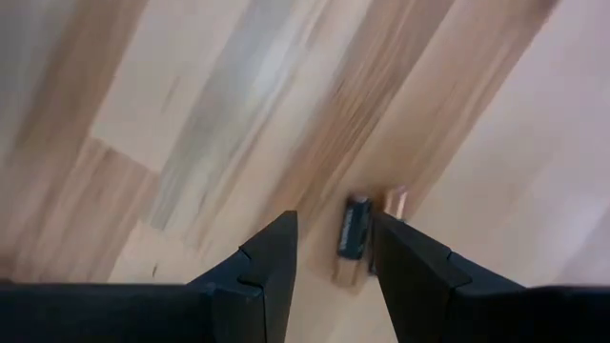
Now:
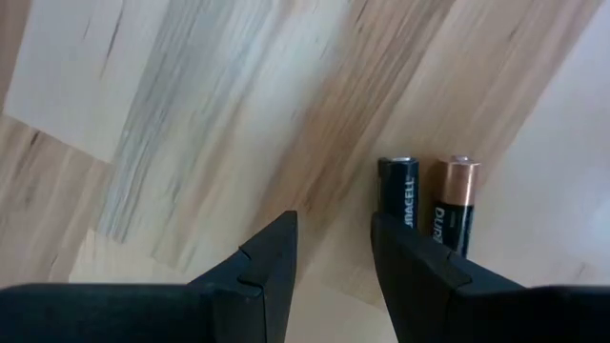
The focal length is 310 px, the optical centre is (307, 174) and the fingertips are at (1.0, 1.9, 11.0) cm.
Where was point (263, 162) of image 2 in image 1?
[268, 180]
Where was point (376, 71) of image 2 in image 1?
[348, 126]
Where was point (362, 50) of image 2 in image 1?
[339, 111]
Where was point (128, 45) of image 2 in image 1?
[182, 93]
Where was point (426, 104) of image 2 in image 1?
[380, 150]
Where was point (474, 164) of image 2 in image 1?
[406, 192]
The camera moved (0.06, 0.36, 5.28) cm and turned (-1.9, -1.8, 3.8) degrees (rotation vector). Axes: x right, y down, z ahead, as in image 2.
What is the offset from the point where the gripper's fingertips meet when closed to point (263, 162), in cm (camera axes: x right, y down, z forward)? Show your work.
Match in image 1: (268, 180)
Lens distortion: small
Corrected for the turn = (268, 180) rotated by (1.9, 1.8, -3.8) degrees = (278, 172)
Parallax in x = 278 - 263 = 15 px
Pixels from centre = 278 - 307 = -29 px
Depth = (focal length * move right - pixels from centre * move ahead) / parallax = (310 * 0.06 - (-29) * 5.28) / 15 = (18.6 - (-153.12)) / 15 = 171.72 / 15 = 11.4 cm
Right of the camera = (x - centre x) * depth / focal length = (263 - 307) * 11.4 / 310 = -1.6 cm
Down from the camera = (y - centre y) * depth / focal length = (162 - 174) * 11.4 / 310 = -0.4 cm
Offset = (right, down, depth) - fingertips = (-1.6, -0.4, 11.4) - (1.0, 1.9, 11.0) = (-2.6, -2.3, 0.4) cm
Would closing now pinch that exact spot? no
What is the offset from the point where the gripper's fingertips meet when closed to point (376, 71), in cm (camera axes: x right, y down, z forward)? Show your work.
Match in image 1: (348, 126)
Lens distortion: small
Corrected for the turn = (348, 126) rotated by (1.9, 1.8, -3.8) degrees = (355, 112)
Parallax in y = 112 - 71 = 41 px
Pixels from centre = 112 - 174 = -62 px
Depth = (focal length * move down - pixels from centre * move ahead) / parallax = (310 * 0.36 - (-62) * 5.28) / 41 = (111.6 - (-327.36)) / 41 = 438.96 / 41 = 10.7 cm
Right of the camera = (x - centre x) * depth / focal length = (376 - 307) * 10.7 / 310 = 2.4 cm
Down from the camera = (y - centre y) * depth / focal length = (71 - 174) * 10.7 / 310 = -3.6 cm
Offset = (right, down, depth) - fingertips = (2.4, -3.6, 10.7) - (1.0, 1.9, 11.0) = (1.4, -5.5, -0.3) cm
Would closing now pinch that exact spot? no
